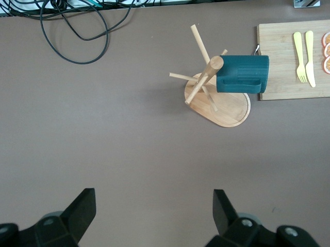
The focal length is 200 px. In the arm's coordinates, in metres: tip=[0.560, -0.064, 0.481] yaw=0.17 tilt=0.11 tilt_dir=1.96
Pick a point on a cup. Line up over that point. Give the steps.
Cup: pixel (242, 72)
Spot straight below the gripper: (168, 147)
Gap right in the picture ≈ 0.151 m
Gap up in the picture ≈ 0.167 m
Picture right, in the arm's axes = (cos(yaw), sin(yaw)) = (cos(0.17), sin(0.17)) = (0.986, 0.169)
Picture up, in the arm's axes = (-sin(yaw), cos(yaw)) = (-0.169, 0.986)
Move = gap right * picture right + gap up * picture up = 0.151 * (0.986, 0.169) + 0.167 * (-0.169, 0.986) = (0.121, 0.190) m
Goal = tip + move = (0.560, -0.064) + (0.121, 0.190) = (0.681, 0.126) m
Length of the move = sqrt(0.121^2 + 0.190^2) = 0.225 m
Lined up already (within 0.02 m)? 0.225 >= 0.02, so no
